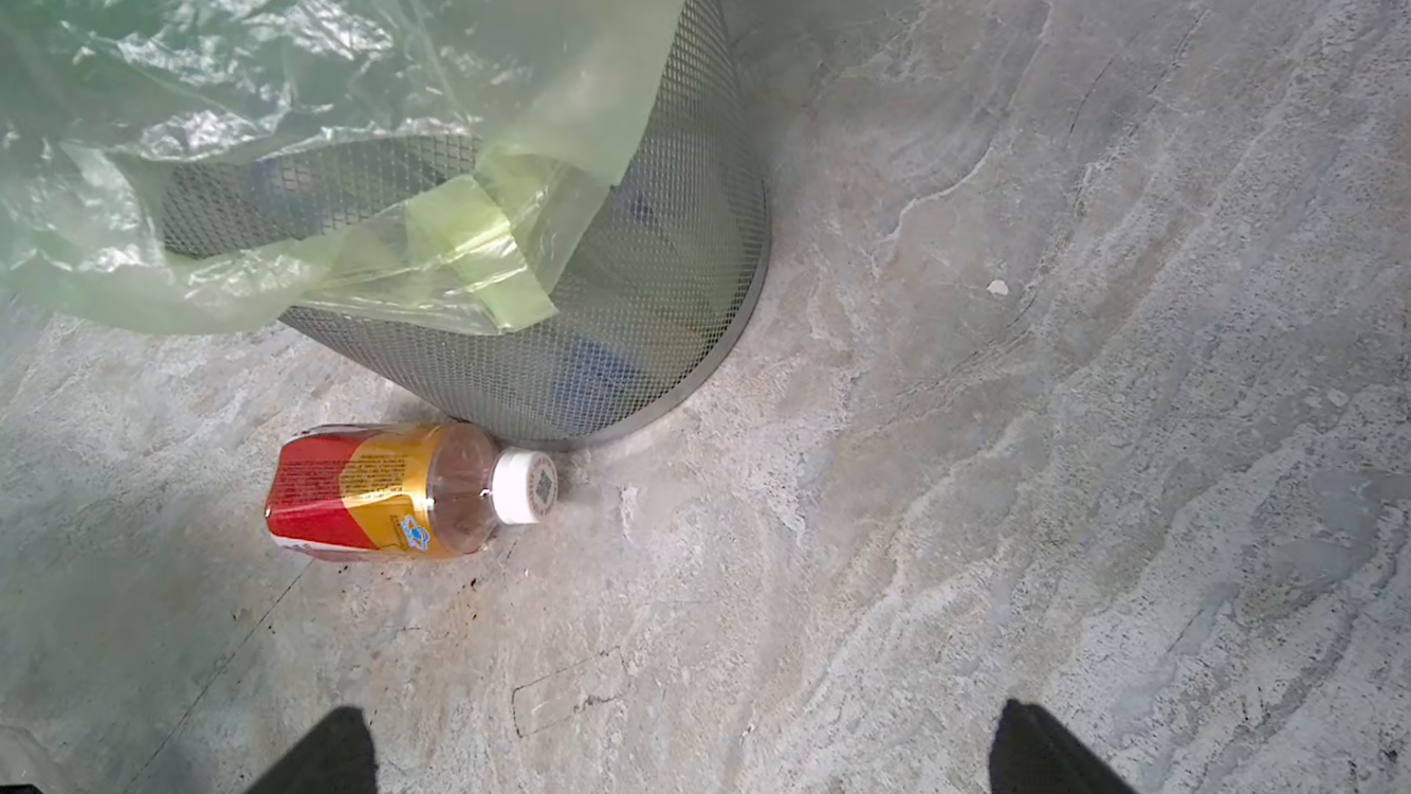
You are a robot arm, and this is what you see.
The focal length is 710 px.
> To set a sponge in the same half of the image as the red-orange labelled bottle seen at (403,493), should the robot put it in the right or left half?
left
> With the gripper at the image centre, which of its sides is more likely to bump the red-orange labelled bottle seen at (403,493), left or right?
left
